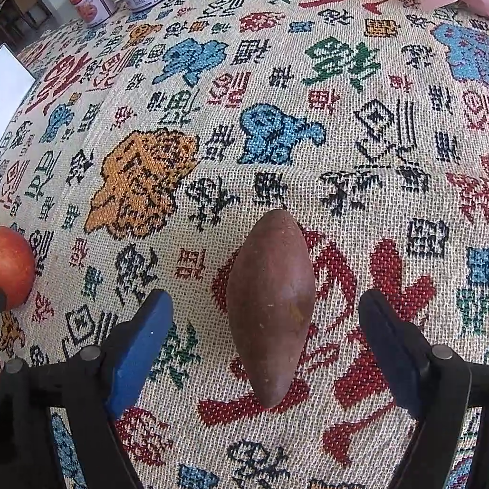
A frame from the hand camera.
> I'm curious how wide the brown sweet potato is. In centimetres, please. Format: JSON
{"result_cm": 3.8}
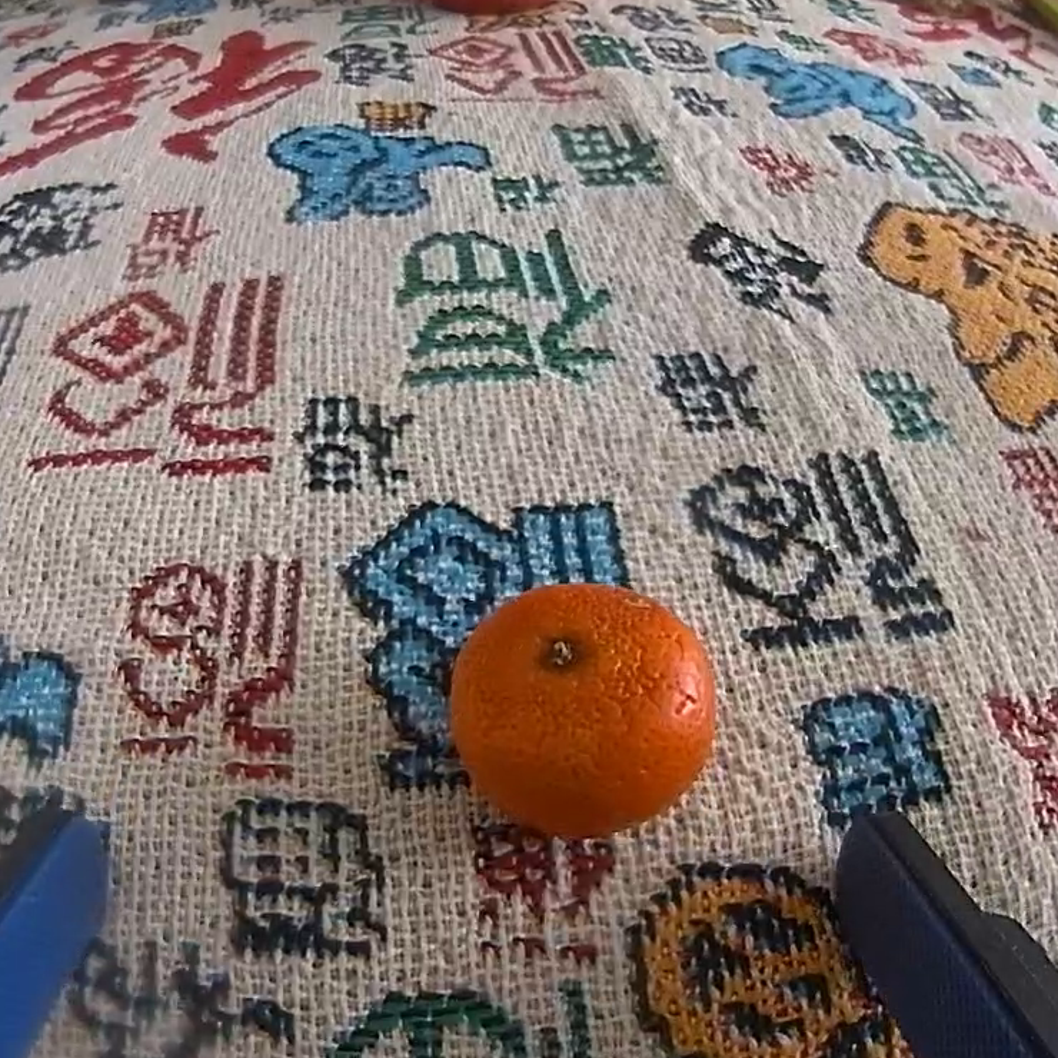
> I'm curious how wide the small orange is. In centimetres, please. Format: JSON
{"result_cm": 3.2}
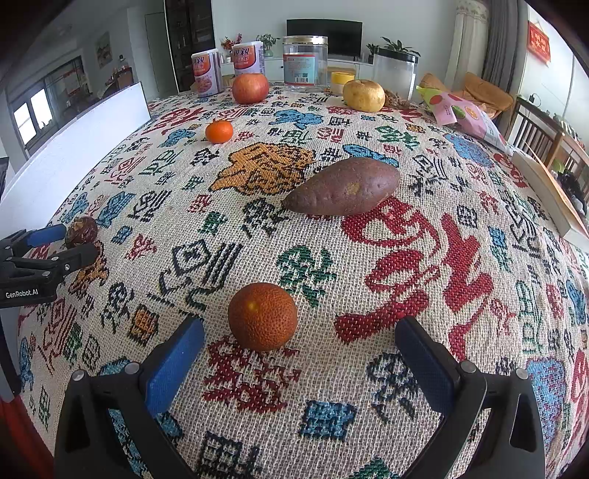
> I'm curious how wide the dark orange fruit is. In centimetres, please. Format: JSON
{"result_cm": 3.1}
